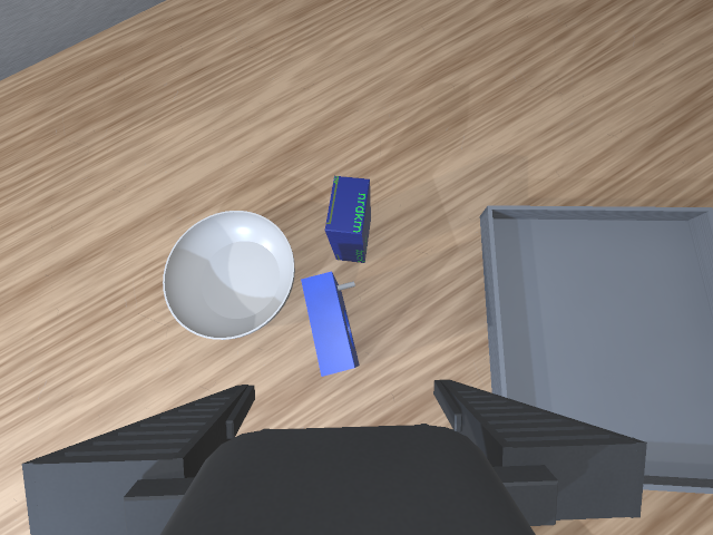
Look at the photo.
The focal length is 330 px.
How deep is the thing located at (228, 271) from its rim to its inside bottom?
3.2 cm
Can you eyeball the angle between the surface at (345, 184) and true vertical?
90 degrees
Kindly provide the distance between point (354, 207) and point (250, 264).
15.5 cm
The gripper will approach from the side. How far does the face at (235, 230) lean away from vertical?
47 degrees
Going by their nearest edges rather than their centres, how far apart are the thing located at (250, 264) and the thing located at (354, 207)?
4.2 cm
